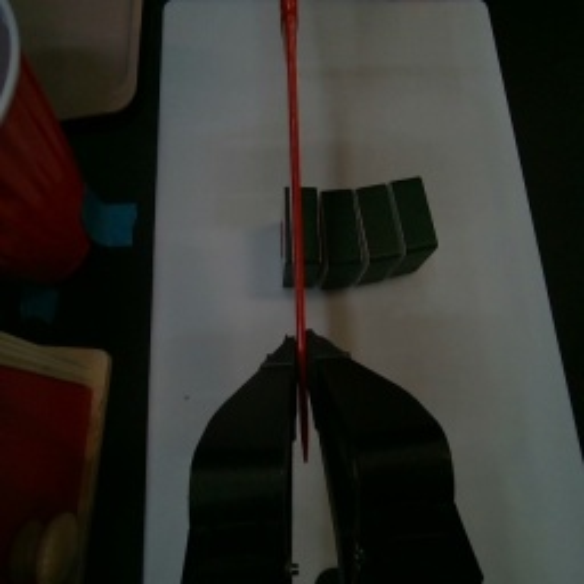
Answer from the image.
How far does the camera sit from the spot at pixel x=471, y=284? approximately 0.230 meters
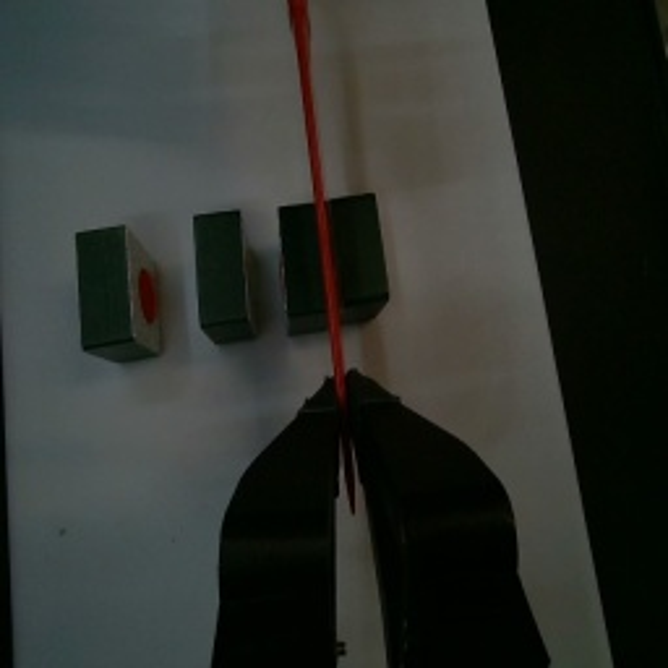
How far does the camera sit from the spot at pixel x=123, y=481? approximately 0.180 meters
